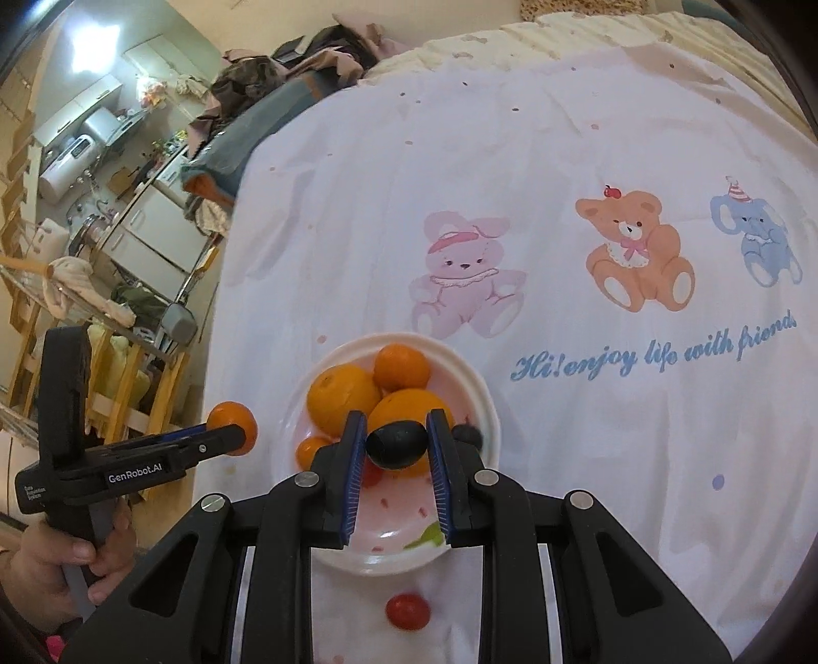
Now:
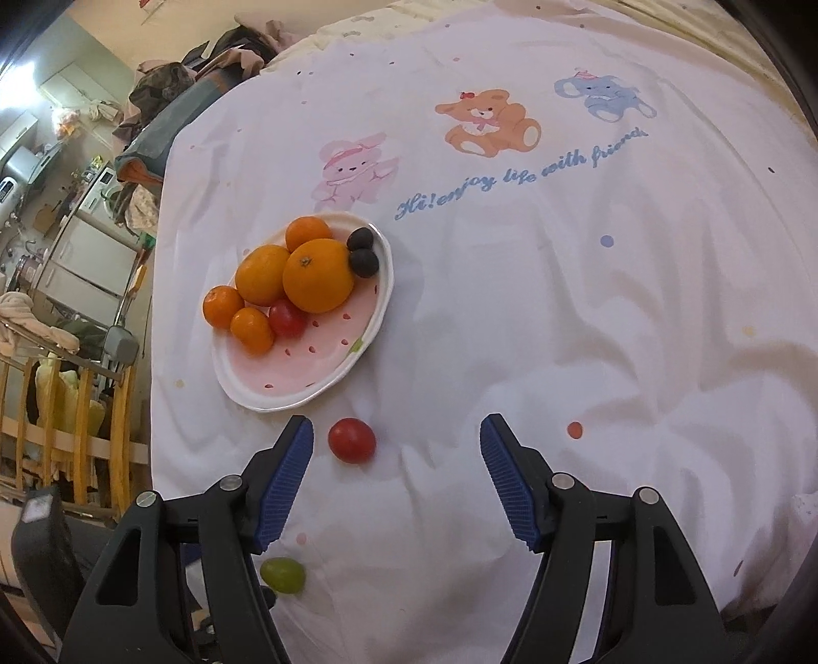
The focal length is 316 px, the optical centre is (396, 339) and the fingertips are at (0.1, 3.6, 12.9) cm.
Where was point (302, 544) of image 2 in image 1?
[338, 663]
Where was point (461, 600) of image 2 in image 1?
out of view
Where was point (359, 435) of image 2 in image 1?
[416, 610]
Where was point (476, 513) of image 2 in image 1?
out of view
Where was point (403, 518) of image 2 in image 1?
out of view
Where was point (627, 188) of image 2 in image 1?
[761, 405]
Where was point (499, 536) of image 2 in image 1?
out of view
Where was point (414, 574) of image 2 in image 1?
out of view
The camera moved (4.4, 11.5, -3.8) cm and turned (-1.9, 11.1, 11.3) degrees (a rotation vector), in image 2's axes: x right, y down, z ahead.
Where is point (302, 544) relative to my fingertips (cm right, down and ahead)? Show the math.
Match in image 1: (338, 663)
Lens distortion: too large to triangulate
Depth by eye ≈ 18.6 cm
Right of the camera ≈ -6.8 cm
Down from the camera ≈ 14.8 cm
Offset = (right, down, depth) − fingertips = (-6.8, 14.8, 18.6) − (0.1, 3.6, 12.9) = (-6.9, 11.2, 5.7) cm
If I closed now, would that point be between the fingertips? no
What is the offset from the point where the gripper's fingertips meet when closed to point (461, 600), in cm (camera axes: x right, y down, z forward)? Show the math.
Match in image 1: out of view, so can't triangulate
Depth by eye ≈ 13.3 cm
Right of the camera ≈ 3.8 cm
Down from the camera ≈ 15.1 cm
Offset = (right, down, depth) − fingertips = (3.8, 15.1, 13.3) − (0.1, 3.6, 12.9) = (3.7, 11.5, 0.4) cm
If I closed now, would that point be between the fingertips? no
